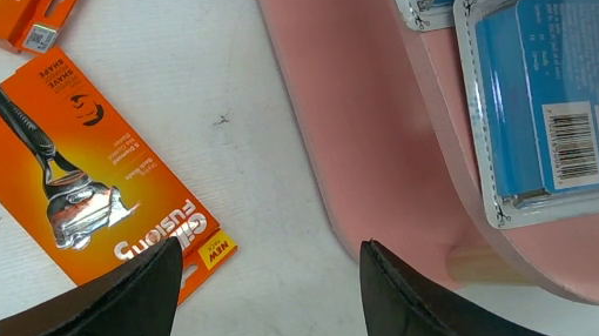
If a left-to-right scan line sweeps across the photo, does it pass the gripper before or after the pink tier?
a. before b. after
a

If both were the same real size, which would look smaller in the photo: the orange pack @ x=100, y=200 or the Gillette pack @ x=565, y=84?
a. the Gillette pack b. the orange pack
b

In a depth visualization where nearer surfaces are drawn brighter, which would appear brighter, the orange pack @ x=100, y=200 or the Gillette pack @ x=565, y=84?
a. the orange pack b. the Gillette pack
b

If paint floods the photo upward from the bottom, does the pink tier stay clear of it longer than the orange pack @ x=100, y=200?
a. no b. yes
b

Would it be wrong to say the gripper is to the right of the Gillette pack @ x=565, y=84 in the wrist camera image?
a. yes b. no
a

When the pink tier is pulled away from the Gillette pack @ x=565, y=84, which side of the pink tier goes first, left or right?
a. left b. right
a

